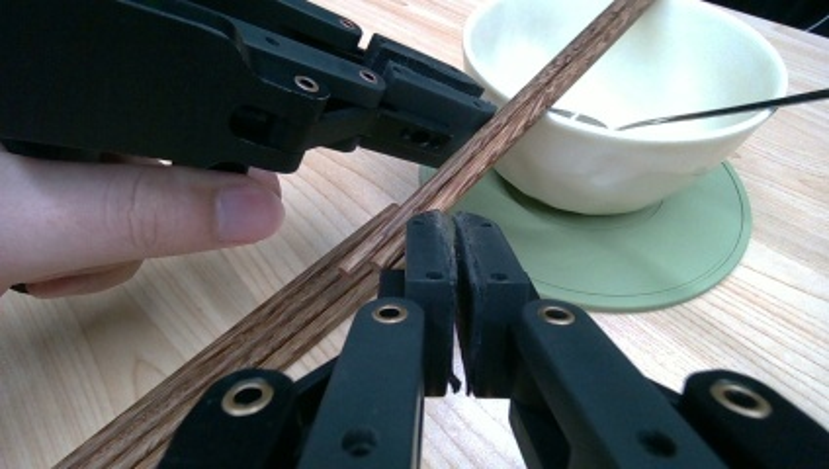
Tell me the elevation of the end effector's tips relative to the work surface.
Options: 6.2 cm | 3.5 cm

6.2 cm

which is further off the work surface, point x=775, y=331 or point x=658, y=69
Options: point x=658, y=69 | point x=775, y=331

point x=658, y=69

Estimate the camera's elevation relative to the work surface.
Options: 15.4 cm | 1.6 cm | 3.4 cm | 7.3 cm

15.4 cm

